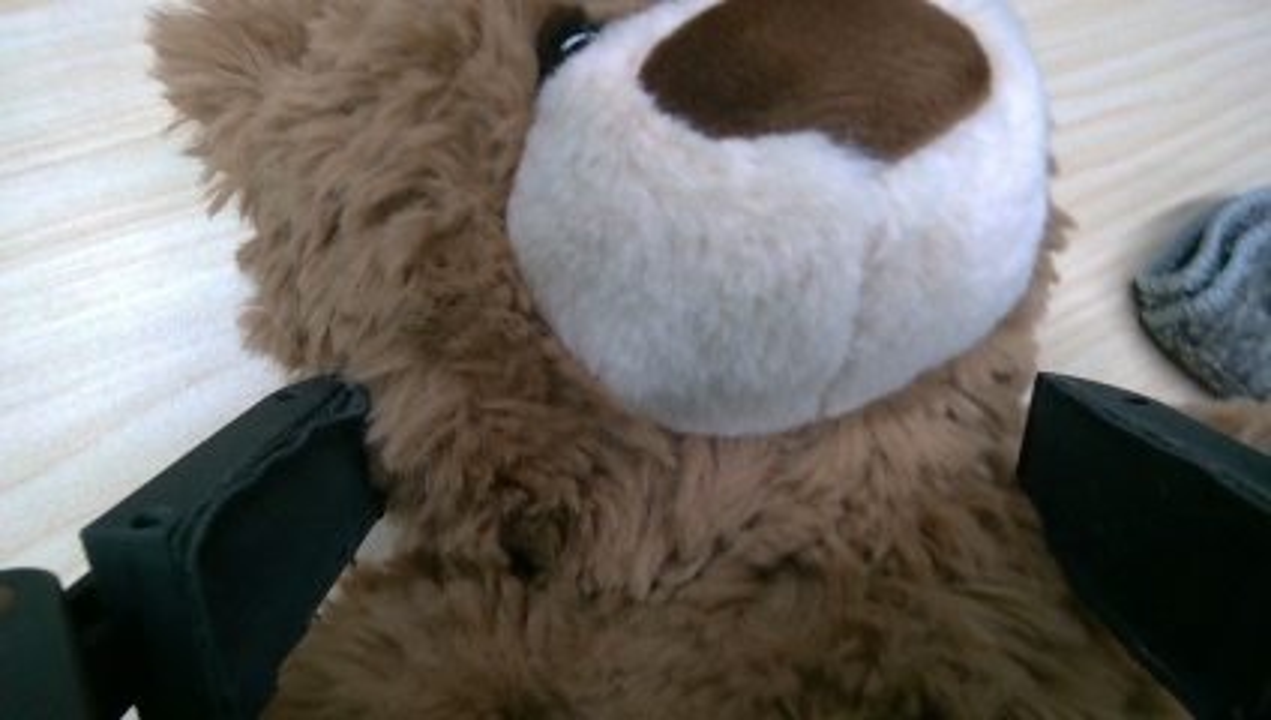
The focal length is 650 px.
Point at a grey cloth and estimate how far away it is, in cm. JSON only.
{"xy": [1203, 286], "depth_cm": 19.4}
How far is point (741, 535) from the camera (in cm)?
9.5
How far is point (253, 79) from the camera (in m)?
0.117
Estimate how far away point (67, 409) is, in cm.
14.8
